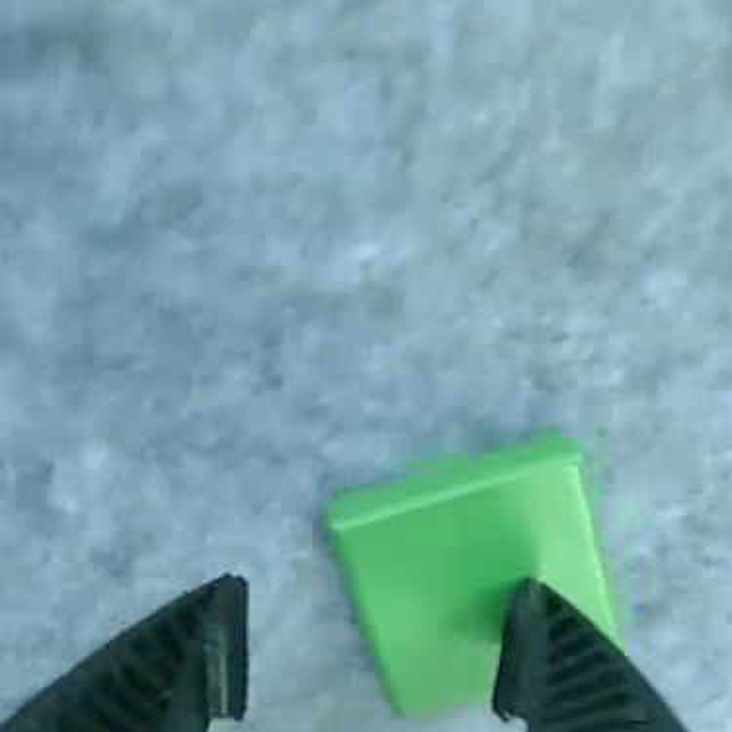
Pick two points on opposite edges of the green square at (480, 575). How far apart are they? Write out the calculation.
Physical span ≈ 3.4 cm
Edges: (360, 617), (597, 536)
Span in pixels = √((597 - 360)² + (617 - 536)²) = 250 px
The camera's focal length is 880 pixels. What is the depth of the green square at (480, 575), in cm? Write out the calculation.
Depth = focal length · physical span / span in pixels = 880 · 3.4 / 250 = 12.0 cm
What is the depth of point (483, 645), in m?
0.125
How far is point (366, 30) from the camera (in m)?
0.104
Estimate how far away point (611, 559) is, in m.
0.126
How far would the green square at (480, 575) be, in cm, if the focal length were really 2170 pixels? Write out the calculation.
Depth = focal length · physical span / span in pixels = 2170 · 3.4 / 250 = 29.5 cm
